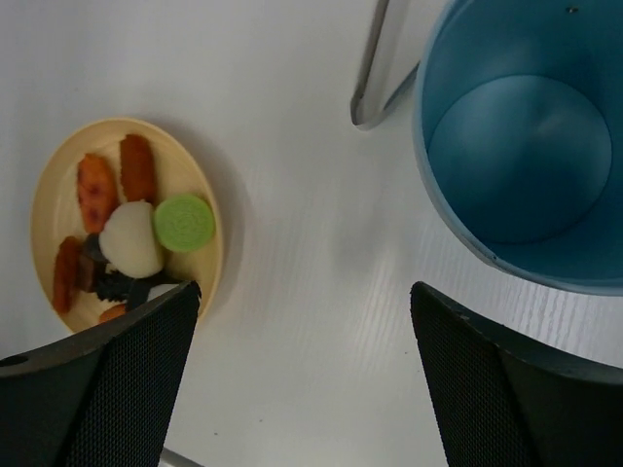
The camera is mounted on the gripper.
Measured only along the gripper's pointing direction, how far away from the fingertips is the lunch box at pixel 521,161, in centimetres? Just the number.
10.8
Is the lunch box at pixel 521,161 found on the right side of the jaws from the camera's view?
yes
